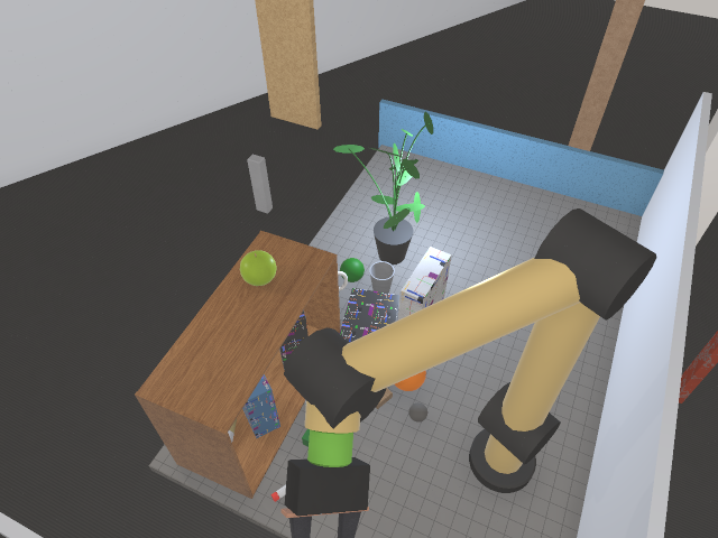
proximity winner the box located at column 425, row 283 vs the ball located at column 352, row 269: box
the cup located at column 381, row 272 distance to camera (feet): 5.1
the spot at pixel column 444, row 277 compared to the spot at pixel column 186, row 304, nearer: spot at pixel column 444, row 277
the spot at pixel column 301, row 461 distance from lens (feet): 2.7
